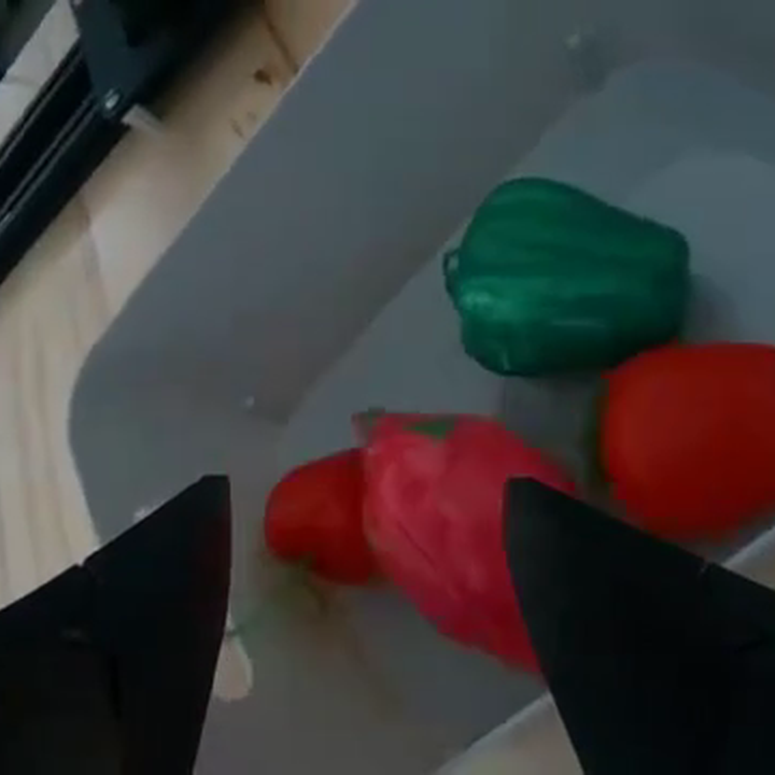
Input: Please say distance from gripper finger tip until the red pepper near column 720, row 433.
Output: Roughly 0.078 m
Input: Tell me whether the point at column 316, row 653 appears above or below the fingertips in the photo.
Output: Below
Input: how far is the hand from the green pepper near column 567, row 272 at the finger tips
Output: Roughly 0.088 m
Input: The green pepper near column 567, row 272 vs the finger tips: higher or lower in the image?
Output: Higher
